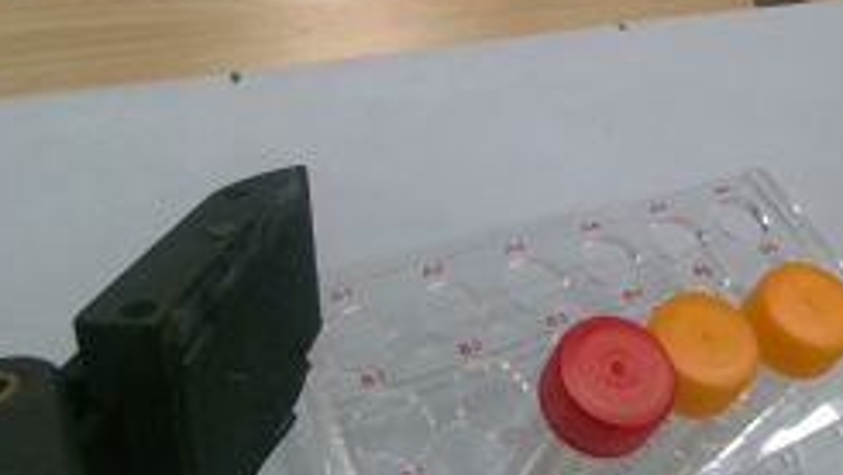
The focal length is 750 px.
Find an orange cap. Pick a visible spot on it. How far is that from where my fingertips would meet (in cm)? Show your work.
Where the fingertips would meet: pixel (588, 213), depth: about 11.2 cm
Orange cap: pixel (696, 325), depth: about 13.4 cm
Forward = object depth - fingertip depth = 13.4 - 11.2 = 2.2 cm
Right of the fingertips: about 2.1 cm
Down from the fingertips: about 2.1 cm
Distance = sqrt(forward^2 + right^2 + down^2) = sqrt(2.2^2 + 2.1^2 + 2.1^2) = 3.7 cm
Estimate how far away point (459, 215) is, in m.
0.299
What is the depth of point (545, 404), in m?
0.122
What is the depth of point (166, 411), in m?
0.065
